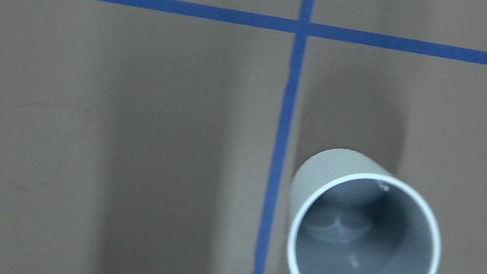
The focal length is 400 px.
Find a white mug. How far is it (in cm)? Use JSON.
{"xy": [365, 235], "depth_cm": 30.9}
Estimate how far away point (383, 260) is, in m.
0.27
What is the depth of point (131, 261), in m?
0.32
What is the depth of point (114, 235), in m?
0.32
